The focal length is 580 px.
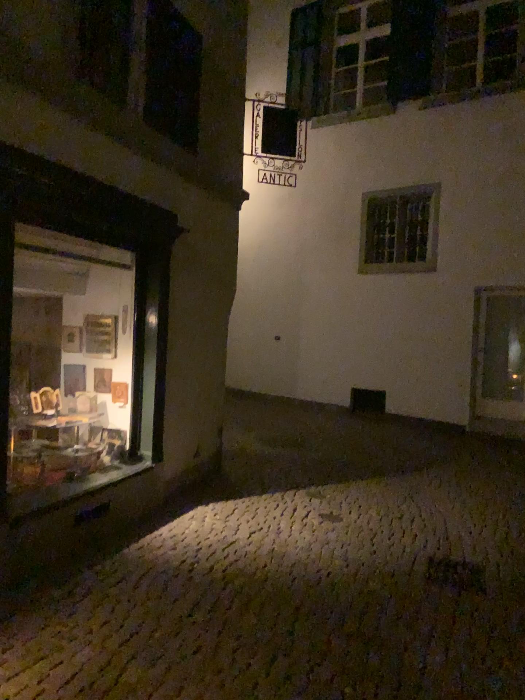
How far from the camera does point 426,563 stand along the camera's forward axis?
4.09m

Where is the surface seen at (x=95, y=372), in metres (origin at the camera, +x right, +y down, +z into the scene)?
(-1.38, 0.25, 4.85)

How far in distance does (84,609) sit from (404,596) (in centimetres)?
188

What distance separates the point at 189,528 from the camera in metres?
4.36

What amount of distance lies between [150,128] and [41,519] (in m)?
2.99

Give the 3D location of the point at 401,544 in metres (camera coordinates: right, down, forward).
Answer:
(1.06, 1.52, 4.39)

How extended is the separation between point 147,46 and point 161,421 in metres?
3.01

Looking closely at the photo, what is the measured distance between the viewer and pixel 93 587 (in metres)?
3.36

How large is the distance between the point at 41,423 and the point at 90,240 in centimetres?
137

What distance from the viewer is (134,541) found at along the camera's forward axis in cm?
408

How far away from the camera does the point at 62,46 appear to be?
3.58 meters

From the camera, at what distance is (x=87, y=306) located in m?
4.83

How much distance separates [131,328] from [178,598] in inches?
87.6

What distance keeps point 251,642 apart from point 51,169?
9.20 feet

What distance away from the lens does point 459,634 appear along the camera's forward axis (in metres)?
3.16

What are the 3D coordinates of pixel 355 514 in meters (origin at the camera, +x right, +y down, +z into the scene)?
(0.79, 1.45, 4.92)

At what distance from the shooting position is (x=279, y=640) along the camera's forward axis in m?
2.96

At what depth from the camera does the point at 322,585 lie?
361 centimetres
